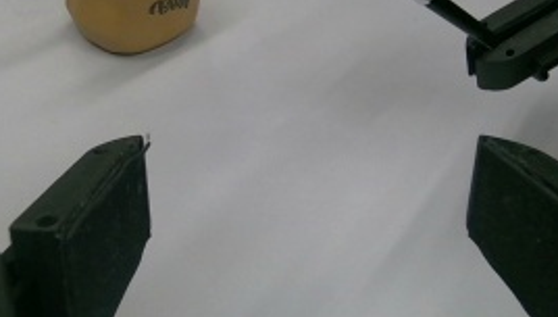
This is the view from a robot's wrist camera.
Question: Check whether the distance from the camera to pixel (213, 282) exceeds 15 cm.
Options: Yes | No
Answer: Yes

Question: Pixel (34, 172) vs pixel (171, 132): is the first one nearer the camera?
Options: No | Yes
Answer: Yes

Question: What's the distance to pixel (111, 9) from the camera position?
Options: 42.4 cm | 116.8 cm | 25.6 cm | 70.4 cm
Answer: 25.6 cm

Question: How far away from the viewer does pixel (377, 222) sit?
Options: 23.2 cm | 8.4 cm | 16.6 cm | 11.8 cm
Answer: 23.2 cm

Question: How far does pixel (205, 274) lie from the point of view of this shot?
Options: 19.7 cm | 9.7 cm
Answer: 19.7 cm

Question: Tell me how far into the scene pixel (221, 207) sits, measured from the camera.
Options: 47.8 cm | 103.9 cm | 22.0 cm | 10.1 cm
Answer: 22.0 cm

